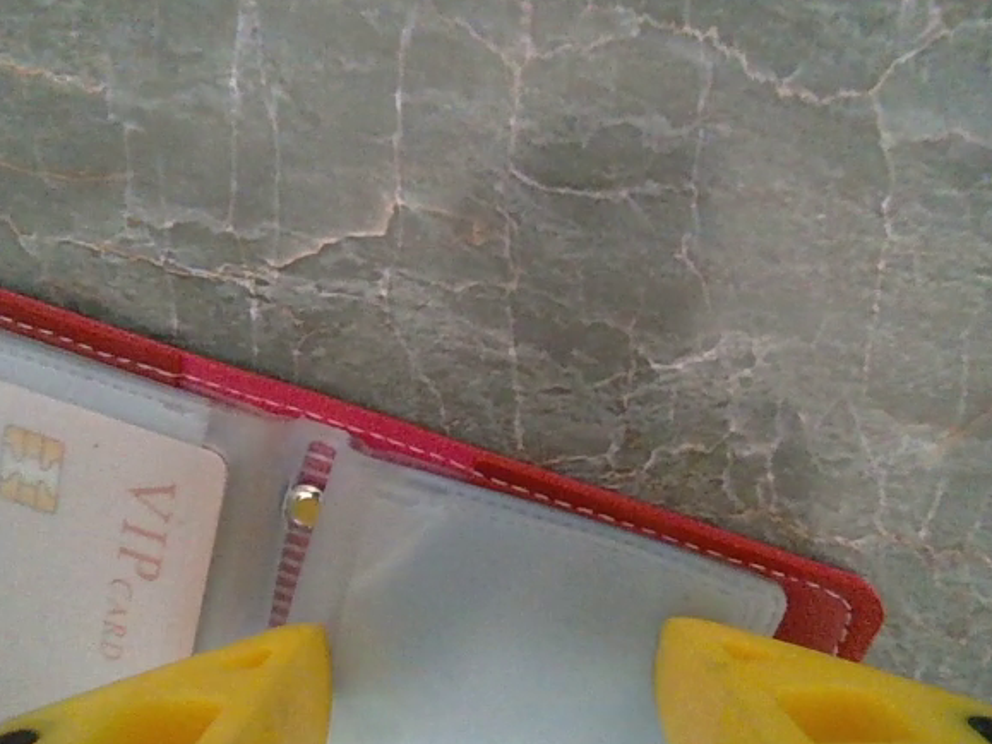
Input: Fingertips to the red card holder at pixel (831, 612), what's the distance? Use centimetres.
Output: The red card holder at pixel (831, 612) is 4.7 cm away.
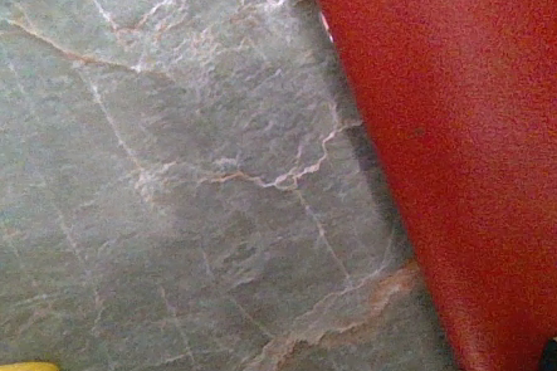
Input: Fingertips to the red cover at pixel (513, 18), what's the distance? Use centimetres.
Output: The red cover at pixel (513, 18) is 7.1 cm away.
